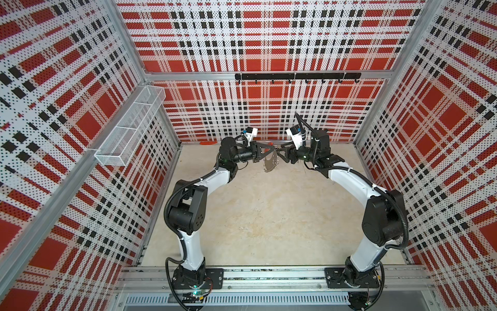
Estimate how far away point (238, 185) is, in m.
1.046
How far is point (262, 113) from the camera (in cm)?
114.0
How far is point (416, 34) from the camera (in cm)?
78.0
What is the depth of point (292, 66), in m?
0.911
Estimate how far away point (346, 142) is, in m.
1.268
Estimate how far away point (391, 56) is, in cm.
87.2
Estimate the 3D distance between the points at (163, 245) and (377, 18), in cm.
130.4
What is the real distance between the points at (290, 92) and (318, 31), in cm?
30.5
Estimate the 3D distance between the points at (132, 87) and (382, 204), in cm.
106.2
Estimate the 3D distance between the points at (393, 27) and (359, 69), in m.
0.186
